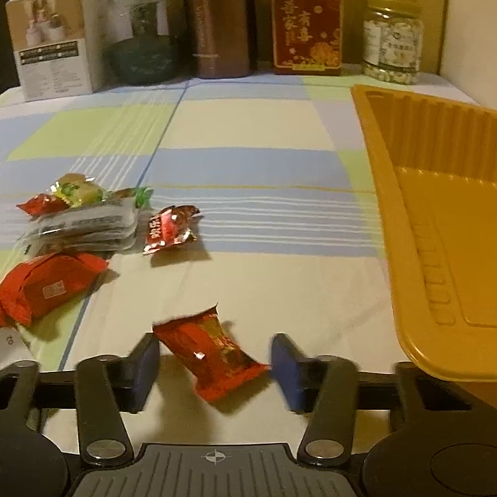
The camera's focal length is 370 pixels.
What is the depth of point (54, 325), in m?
0.191
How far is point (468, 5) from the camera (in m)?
0.398
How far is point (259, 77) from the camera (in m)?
0.510
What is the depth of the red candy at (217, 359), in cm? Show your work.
Real size ≈ 3.9 cm
Edge pixels: (185, 316), (238, 388)
Apparent size = √((238 − 185)² + (388 − 316)²) = 89 px
Distance = focal length × real size ÷ apparent size = 370 × 3.9 ÷ 89 = 16.2 cm
